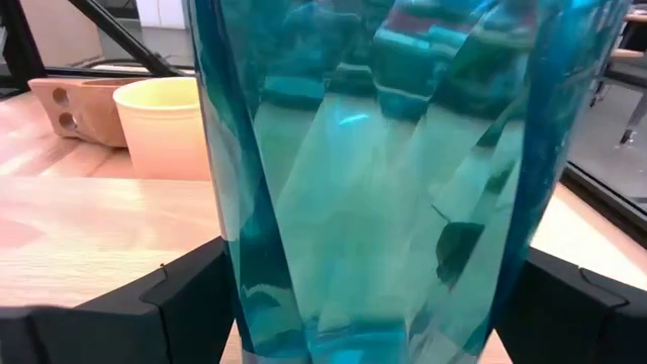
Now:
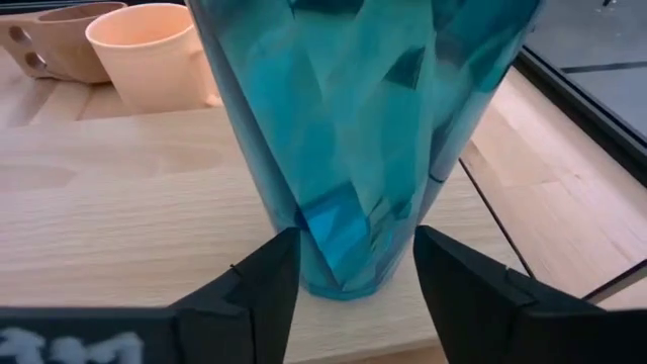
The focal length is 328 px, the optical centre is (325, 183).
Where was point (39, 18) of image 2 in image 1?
[83, 83]
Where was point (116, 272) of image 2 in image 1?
out of view
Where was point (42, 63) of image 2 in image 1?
[74, 124]
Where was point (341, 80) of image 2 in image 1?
moved
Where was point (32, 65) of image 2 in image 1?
[64, 124]
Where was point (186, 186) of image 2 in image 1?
hidden
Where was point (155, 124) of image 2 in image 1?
[155, 191]
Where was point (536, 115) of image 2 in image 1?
[594, 235]
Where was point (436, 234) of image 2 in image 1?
on the gripper
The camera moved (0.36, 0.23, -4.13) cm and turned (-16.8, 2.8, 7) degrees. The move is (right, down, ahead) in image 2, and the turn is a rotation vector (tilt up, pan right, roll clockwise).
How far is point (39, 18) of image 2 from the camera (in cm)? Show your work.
Match in image 1: (83, 83)
Lens distortion: small
Without the rotation = (83, 83) rotated by (16.8, -2.8, -7) degrees = (2, -4)
Disparity in x = 2 − 39 = -37 px
Pixels from centre = 2 − 325 = -323 px
Depth = (focal length × move right − pixels from centre × move ahead) / disparity = (328 × 0.36 − (-323) × (-4.13)) / (-37) = (118.08 − 1333.99) / (-37) = -1215.91 / (-37) = 32.9 cm
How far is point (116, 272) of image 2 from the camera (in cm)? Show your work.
Match in image 1: out of view, so can't triangulate
Depth ≈ 16.7 cm
